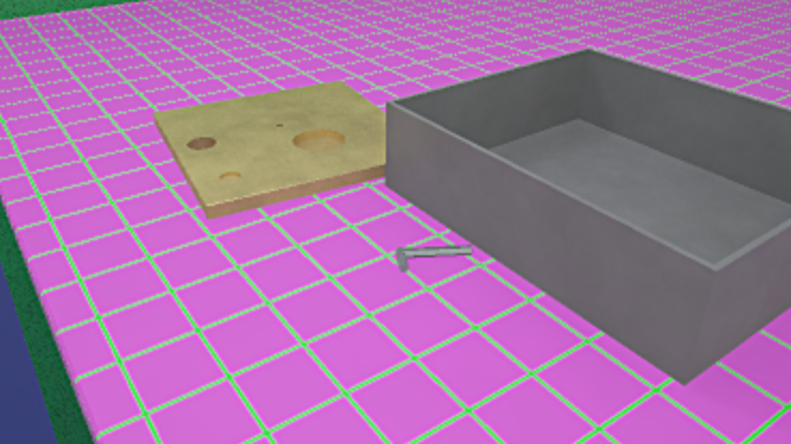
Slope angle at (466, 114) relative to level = 90 degrees
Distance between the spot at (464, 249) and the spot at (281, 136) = 22 cm
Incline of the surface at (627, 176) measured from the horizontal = 0 degrees
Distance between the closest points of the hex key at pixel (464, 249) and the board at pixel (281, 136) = 10 cm
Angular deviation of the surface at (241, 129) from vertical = 90 degrees
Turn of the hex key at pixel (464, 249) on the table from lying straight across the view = 6 degrees
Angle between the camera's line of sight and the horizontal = 32 degrees
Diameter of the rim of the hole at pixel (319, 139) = 5 cm
